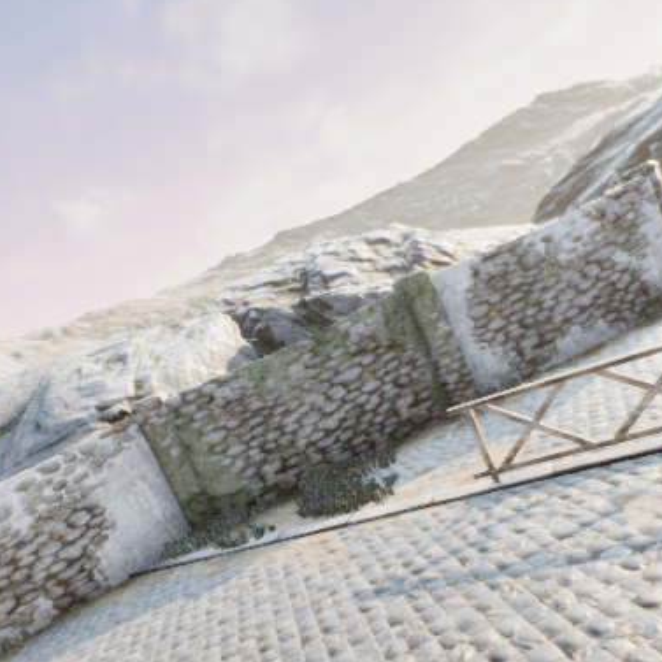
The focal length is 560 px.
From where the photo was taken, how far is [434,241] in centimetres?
2218

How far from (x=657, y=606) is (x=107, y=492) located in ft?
32.5

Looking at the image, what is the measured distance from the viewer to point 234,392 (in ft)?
38.8

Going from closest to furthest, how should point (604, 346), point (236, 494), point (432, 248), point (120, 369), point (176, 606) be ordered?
point (176, 606), point (236, 494), point (604, 346), point (120, 369), point (432, 248)

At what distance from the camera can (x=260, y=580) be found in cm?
796

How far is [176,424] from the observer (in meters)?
11.6

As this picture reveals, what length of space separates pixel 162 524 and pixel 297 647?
6.49 meters

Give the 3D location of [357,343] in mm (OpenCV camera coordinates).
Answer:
(540, 343, 12373)

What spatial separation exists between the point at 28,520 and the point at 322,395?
6.49 m

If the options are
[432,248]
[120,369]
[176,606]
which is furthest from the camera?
[432,248]

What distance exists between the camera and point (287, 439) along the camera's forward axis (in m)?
12.0

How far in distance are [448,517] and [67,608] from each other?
8026 millimetres

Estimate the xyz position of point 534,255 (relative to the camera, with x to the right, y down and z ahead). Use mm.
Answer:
(4475, -1559, 13220)

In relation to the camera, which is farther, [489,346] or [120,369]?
[120,369]

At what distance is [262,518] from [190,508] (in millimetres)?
1676

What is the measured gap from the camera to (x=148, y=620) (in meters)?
8.19

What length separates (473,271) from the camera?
1294 centimetres

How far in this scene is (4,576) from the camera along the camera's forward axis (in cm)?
996

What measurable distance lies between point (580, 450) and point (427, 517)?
2.18m

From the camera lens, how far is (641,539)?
5282 millimetres

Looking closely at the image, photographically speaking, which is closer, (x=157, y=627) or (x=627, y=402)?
(x=157, y=627)

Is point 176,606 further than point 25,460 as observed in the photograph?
No

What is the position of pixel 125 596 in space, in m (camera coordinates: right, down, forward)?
(-3.91, 5.05, 9.82)
